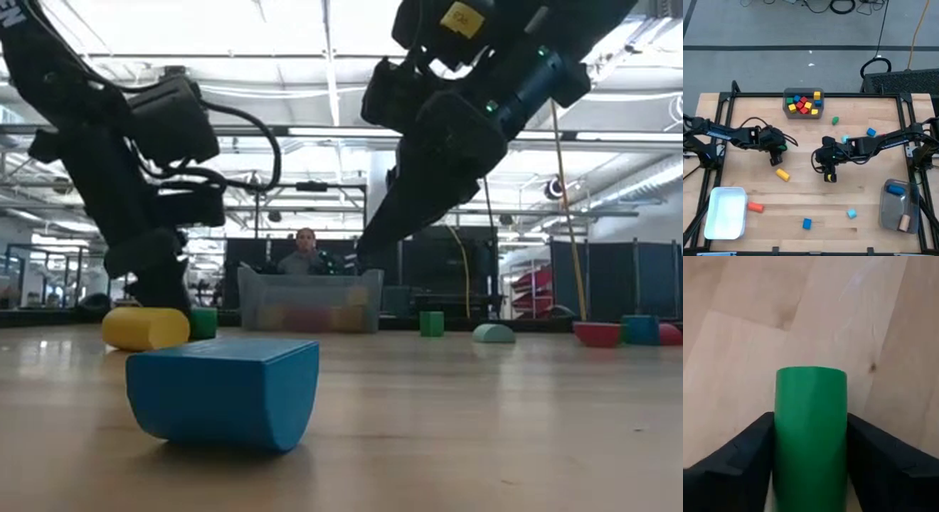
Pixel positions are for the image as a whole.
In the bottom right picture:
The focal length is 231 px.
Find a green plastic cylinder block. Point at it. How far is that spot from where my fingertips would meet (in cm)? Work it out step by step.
Where the fingertips would meet: pixel (807, 426), depth: about 11.0 cm
Green plastic cylinder block: pixel (810, 426), depth: about 8.2 cm
Forward = object depth - fingertip depth = 8.2 - 11.0 = -2.8 cm
Right of the fingertips: about -0.1 cm
Down from the fingertips: about -0.5 cm
Straight-line distance = sqrt(forward^2 + right^2 + down^2) = sqrt((-2.8)^2 + (-0.1)^2 + (-0.5)^2) = 2.8 cm
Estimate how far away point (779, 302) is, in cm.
11.0
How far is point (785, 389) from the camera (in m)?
0.087
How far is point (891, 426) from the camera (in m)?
0.098
